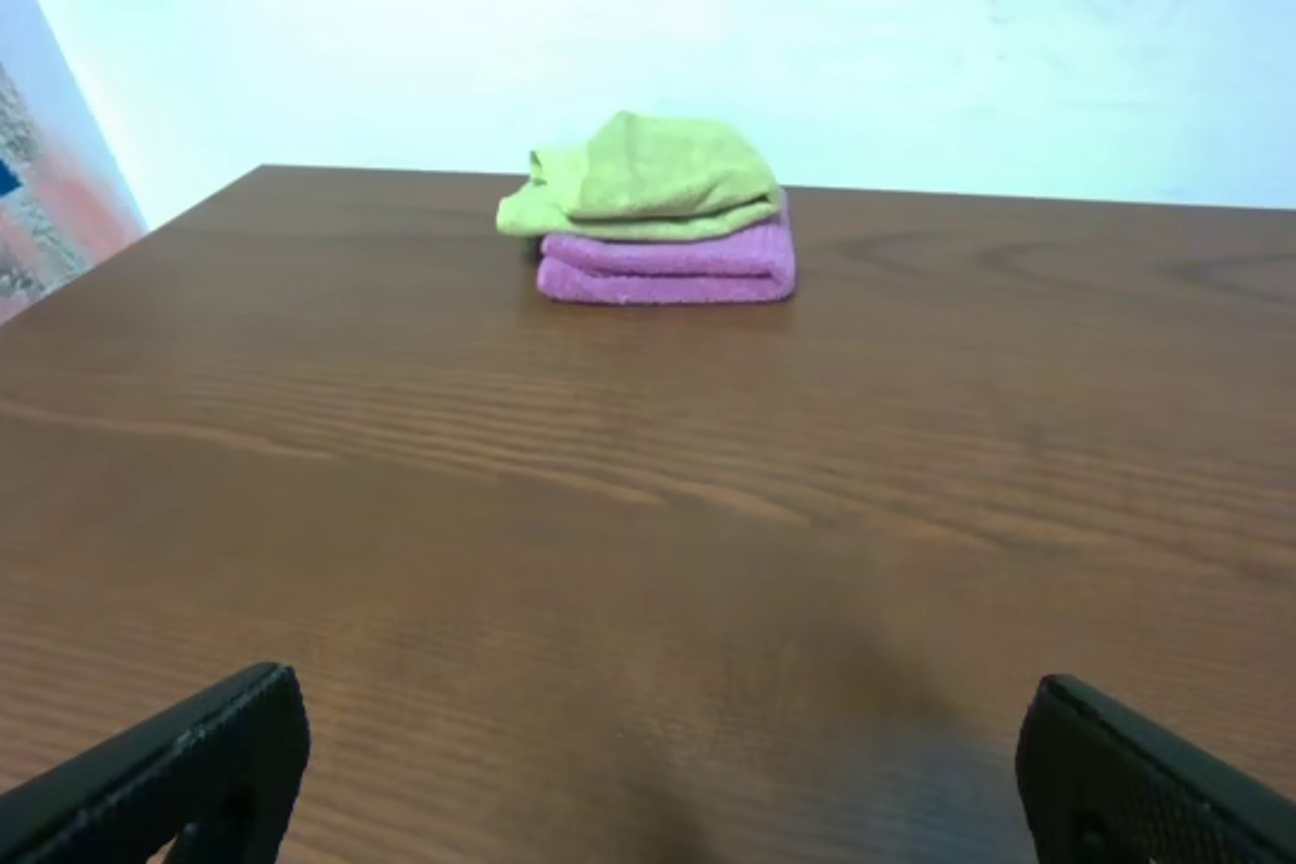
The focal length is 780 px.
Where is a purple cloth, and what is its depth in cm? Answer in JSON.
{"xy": [733, 267], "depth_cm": 45.9}
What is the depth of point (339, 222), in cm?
60.3
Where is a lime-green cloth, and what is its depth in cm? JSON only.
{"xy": [668, 178], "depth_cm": 47.6}
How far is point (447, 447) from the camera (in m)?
0.380
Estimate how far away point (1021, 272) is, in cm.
48.2
